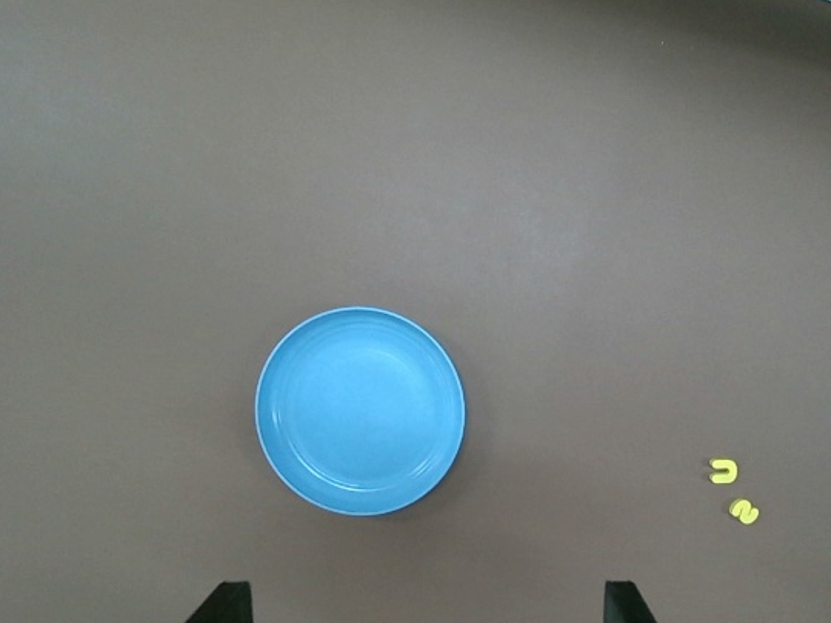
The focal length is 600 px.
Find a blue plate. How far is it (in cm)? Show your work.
Location: (362, 411)
Opposite edges: (254, 412), (465, 412)
Apparent size = 465 - 254 = 211 px
Real size: about 20.0 cm
Depth = focal length * real size / apparent size = 600 * 20.0 / 211 = 56.9 cm
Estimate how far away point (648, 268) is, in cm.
56.7
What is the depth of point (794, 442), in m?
0.578
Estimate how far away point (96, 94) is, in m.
0.564
